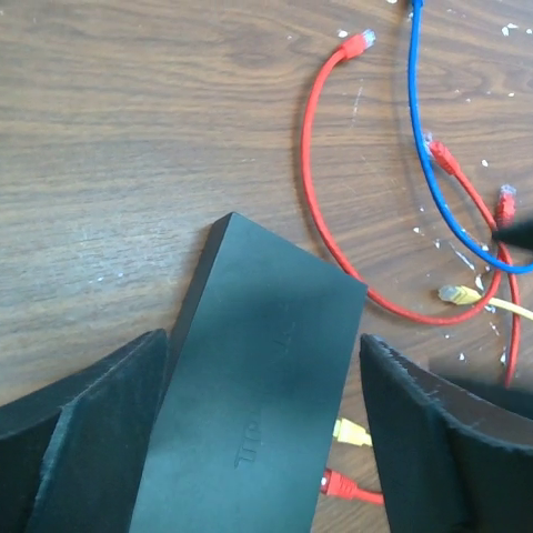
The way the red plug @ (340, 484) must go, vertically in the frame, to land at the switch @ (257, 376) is up.
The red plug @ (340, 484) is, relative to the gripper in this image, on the right.
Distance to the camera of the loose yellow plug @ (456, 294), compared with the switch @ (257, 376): farther.
